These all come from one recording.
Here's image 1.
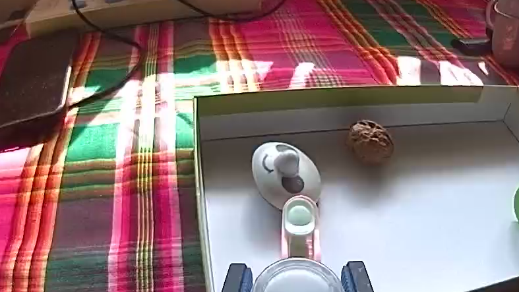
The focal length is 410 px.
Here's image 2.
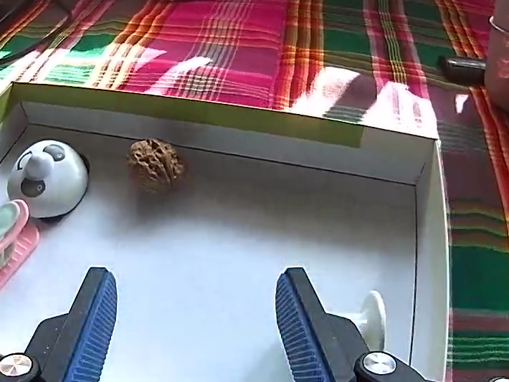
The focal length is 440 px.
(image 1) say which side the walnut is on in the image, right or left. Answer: Right
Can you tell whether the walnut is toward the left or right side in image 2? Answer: Left
